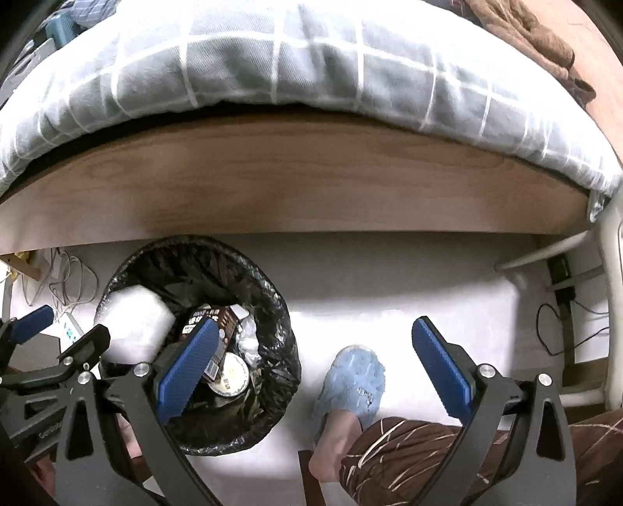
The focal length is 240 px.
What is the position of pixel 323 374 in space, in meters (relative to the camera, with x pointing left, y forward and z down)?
(-0.013, 0.462, 0.253)

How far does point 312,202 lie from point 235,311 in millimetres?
285

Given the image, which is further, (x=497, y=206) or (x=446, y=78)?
(x=497, y=206)

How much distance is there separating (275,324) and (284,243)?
0.33 m

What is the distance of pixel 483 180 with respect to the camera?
0.21m

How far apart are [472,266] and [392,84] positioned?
2.151 feet

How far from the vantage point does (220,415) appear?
0.27 metres

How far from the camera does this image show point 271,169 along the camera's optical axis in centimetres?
19.1

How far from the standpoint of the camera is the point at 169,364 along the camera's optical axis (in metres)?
0.07

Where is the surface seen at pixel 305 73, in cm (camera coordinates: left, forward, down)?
(0.6, 9.9, -9.4)

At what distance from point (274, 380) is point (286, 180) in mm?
203

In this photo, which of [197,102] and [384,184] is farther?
[384,184]

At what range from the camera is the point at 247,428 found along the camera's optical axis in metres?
0.21

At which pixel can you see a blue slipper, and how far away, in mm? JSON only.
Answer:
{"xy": [352, 383], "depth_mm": 415}

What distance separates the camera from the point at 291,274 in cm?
52.9

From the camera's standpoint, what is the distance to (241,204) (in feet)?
0.76

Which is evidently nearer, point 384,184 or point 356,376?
point 384,184

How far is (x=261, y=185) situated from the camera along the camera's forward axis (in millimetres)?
210
